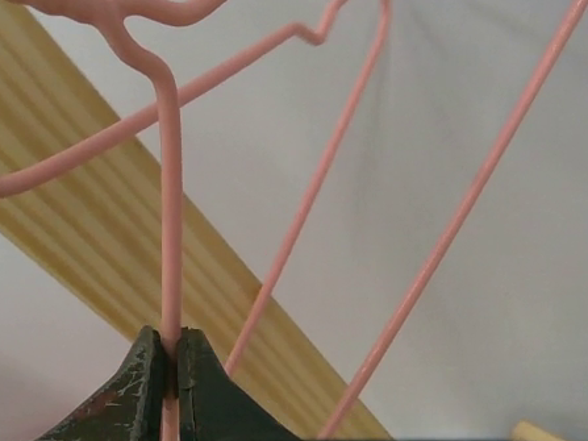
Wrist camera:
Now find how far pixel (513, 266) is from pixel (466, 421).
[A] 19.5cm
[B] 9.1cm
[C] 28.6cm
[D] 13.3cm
[A] 19.5cm
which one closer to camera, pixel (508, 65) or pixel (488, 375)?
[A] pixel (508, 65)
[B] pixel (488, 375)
[A] pixel (508, 65)
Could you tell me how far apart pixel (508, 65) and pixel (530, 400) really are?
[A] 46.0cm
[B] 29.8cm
[B] 29.8cm
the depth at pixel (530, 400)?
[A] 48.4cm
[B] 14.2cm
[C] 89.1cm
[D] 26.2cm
[A] 48.4cm
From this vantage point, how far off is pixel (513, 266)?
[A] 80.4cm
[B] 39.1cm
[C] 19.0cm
[B] 39.1cm
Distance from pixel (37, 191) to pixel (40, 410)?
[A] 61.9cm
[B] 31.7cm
[A] 61.9cm
